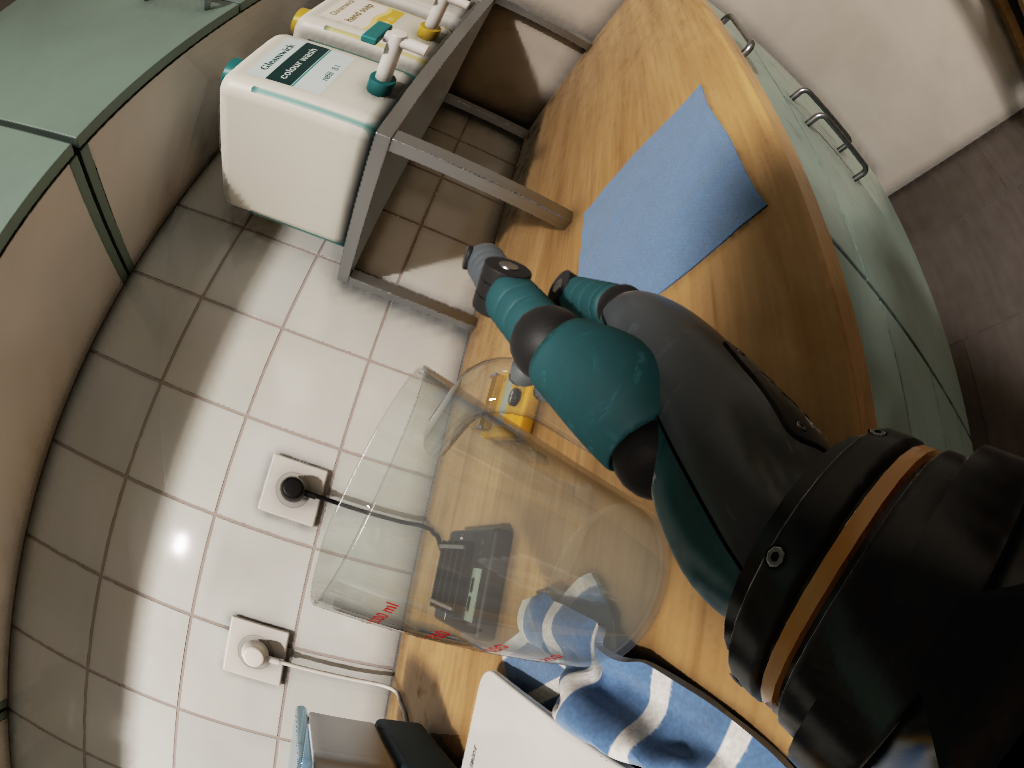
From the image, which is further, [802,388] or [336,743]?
[336,743]

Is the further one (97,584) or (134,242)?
(134,242)

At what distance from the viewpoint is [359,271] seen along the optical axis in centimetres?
69.1

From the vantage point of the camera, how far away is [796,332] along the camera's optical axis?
18.0 centimetres

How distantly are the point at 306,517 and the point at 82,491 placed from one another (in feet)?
1.162

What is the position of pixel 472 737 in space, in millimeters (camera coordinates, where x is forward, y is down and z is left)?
(265, 267, 30)

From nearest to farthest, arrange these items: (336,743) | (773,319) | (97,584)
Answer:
(773,319), (336,743), (97,584)

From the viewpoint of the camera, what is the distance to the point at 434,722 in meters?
0.371

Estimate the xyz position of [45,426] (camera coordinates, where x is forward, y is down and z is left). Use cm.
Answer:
(38.4, 6.0, 65.7)

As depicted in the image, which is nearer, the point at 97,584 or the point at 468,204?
the point at 97,584

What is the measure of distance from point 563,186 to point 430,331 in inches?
12.85

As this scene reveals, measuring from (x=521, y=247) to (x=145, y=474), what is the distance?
0.657 m

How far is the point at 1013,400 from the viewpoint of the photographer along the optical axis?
493 mm

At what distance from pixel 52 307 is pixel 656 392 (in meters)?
0.674

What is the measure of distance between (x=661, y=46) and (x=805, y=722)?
24.67 inches

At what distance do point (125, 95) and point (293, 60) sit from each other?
230 mm

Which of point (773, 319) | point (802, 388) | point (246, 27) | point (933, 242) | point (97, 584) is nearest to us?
point (802, 388)

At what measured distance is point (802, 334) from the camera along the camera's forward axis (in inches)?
6.96

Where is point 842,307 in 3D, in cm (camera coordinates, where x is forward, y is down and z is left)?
(16.6, -3.5, -15.2)

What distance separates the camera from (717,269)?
247mm

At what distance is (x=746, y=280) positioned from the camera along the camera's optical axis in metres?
0.221

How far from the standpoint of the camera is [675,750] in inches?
5.36

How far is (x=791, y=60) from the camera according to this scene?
2.228 ft
